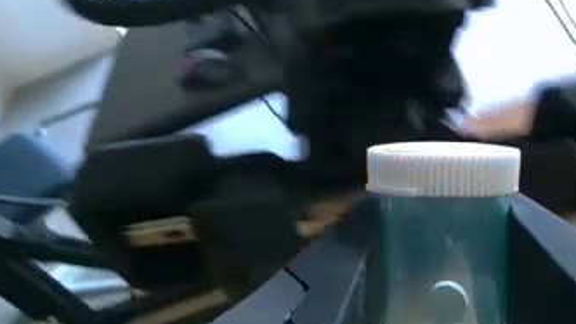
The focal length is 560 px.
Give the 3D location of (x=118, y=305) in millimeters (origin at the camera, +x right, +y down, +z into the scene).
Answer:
(-197, 171, 733)

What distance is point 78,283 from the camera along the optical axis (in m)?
0.68

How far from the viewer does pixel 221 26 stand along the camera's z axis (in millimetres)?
1026

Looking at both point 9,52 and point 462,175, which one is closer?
point 462,175

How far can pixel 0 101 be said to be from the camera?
11.945 ft

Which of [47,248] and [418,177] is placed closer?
[418,177]

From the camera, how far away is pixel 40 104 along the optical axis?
3.44m

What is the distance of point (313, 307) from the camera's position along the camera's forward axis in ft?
0.21

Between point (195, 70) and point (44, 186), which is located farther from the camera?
point (44, 186)

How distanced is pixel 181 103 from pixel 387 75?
79.4 cm

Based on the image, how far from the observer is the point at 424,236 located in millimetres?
90

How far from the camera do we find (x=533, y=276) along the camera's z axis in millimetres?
79

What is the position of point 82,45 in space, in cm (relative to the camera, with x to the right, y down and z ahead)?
(-118.2, -69.1, 352.5)

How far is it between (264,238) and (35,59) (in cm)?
372.6

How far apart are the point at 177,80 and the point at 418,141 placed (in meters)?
0.86

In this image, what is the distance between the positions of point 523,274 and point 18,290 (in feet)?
2.01

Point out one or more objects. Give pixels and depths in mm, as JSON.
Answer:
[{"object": "pale green bottle", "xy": [436, 304], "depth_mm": 90}]

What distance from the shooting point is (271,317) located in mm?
64
